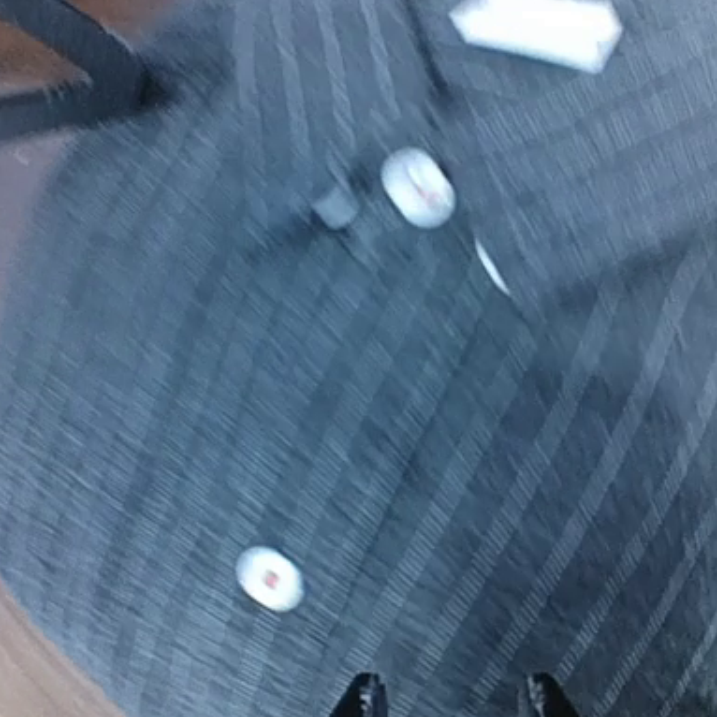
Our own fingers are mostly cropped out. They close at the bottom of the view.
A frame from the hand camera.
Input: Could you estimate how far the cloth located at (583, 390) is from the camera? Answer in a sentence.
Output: It's roughly 11.5cm from the lens.
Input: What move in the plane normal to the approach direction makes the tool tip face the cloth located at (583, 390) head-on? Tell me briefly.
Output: 2.4cm right and 3.7cm up.
